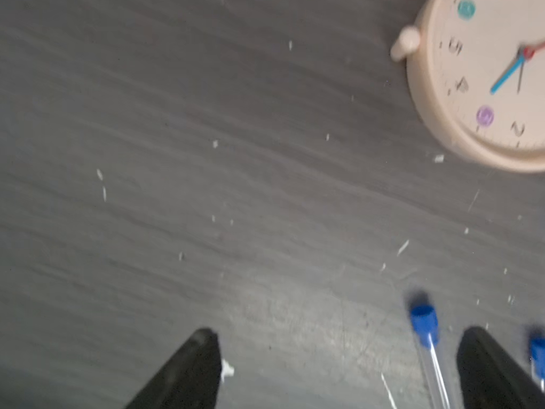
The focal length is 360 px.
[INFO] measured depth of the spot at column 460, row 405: 221 millimetres.
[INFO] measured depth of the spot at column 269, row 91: 201 millimetres.
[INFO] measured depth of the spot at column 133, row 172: 212 millimetres.
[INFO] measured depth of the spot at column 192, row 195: 212 millimetres.
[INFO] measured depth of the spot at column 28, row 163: 214 millimetres.
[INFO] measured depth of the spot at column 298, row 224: 209 millimetres.
